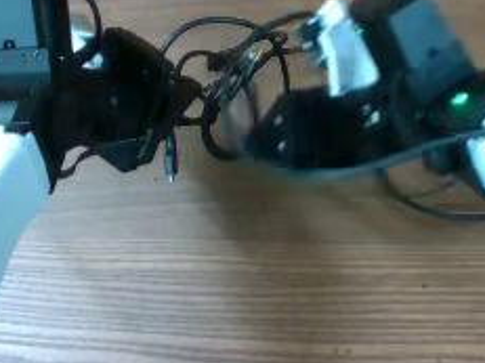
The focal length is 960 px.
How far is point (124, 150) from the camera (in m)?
0.766
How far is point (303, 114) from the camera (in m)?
0.764
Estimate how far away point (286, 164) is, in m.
0.773
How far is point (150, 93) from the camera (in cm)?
74.2
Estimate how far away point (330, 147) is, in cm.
75.2
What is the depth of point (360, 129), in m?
0.747
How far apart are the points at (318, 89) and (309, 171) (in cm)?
6.7
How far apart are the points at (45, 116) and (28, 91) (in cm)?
1.8
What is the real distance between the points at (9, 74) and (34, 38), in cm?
3.0
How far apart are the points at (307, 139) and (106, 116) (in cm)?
15.7
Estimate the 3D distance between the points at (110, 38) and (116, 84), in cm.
4.8
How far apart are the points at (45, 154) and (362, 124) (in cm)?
24.8
